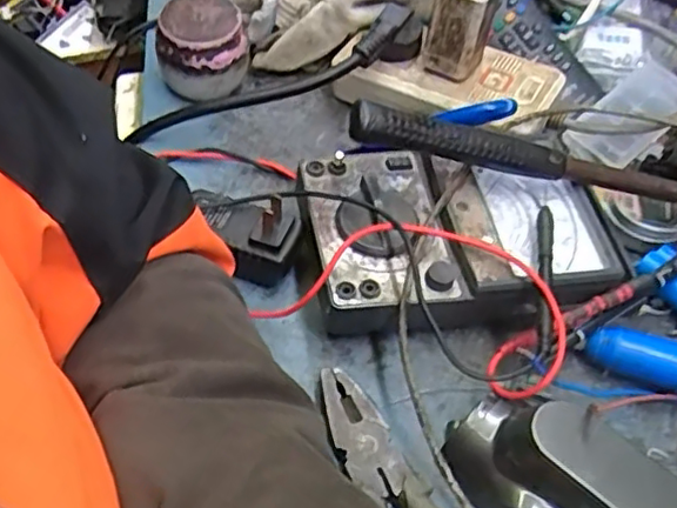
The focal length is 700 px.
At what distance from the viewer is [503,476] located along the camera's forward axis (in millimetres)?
332

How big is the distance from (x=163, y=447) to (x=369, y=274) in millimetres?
178

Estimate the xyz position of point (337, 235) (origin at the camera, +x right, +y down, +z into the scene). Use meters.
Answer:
(-0.001, -0.009, 0.396)

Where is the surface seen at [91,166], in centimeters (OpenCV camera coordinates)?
(-9.4, -3.3, 26.9)

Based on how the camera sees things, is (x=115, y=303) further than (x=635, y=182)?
No

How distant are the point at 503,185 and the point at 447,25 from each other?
0.110 metres

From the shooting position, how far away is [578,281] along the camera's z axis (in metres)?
0.398

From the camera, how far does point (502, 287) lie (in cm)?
38.4

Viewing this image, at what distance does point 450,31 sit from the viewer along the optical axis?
18.42 inches

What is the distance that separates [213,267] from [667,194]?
29.0 centimetres

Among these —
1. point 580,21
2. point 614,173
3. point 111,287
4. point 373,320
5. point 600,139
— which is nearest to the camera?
point 111,287

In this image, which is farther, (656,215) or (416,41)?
(416,41)

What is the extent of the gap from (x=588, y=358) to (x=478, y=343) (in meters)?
0.062

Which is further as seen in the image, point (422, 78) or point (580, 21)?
point (580, 21)

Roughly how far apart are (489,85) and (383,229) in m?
0.167

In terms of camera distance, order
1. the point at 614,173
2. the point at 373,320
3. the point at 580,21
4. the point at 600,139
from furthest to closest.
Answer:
1. the point at 580,21
2. the point at 600,139
3. the point at 614,173
4. the point at 373,320

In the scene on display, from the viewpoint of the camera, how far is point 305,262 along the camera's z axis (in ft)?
1.468

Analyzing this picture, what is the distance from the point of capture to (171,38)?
0.478 metres

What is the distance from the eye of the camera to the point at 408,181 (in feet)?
1.419

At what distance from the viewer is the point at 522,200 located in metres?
0.435

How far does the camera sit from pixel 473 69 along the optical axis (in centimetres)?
49.2

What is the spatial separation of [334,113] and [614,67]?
0.203 m

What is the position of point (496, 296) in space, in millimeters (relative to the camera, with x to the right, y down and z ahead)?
(86, 24, 389)
